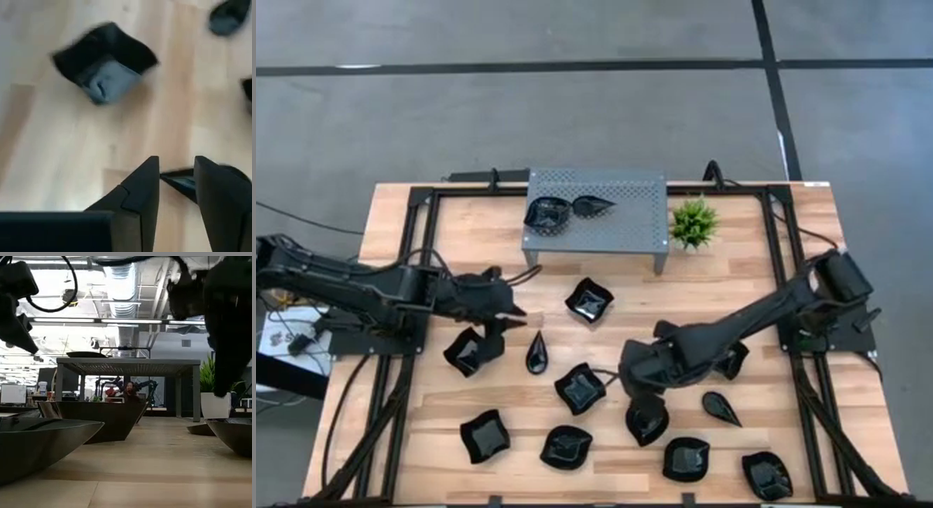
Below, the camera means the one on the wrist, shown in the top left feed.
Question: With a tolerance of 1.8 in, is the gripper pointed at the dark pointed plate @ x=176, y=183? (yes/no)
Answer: No.

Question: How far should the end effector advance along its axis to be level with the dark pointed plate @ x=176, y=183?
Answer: ~3.1 in.

